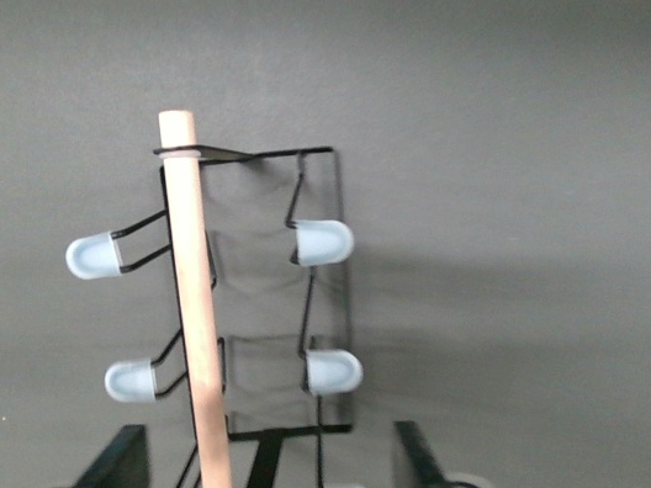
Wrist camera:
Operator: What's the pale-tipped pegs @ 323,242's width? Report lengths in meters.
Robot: 0.025 meters
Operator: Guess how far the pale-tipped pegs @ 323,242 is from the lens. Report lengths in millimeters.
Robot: Looks like 214 millimeters.
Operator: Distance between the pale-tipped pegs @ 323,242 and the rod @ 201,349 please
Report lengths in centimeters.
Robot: Straight line: 7.1 centimeters.
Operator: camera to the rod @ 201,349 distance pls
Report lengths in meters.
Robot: 0.202 meters from the camera.
